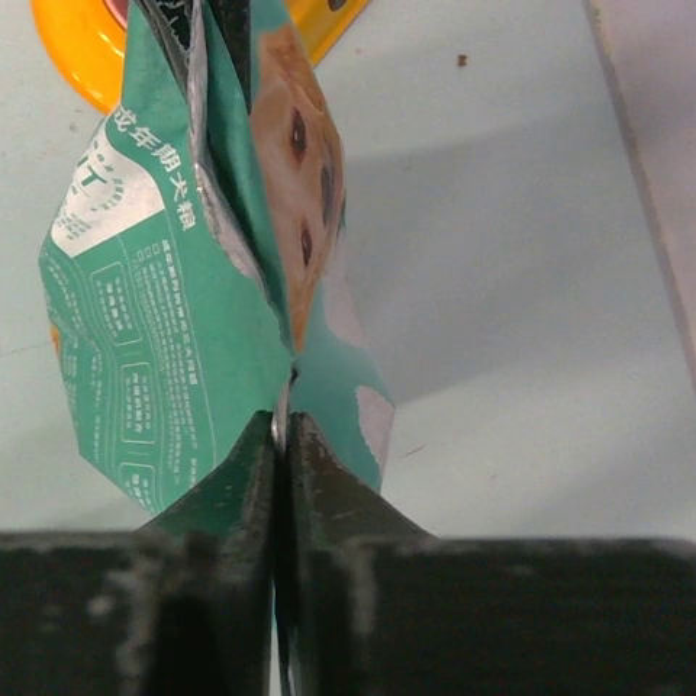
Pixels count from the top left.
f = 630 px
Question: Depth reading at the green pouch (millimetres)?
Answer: 194

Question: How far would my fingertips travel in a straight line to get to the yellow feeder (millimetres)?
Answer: 388

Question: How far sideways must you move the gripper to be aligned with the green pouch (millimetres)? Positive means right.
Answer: -27

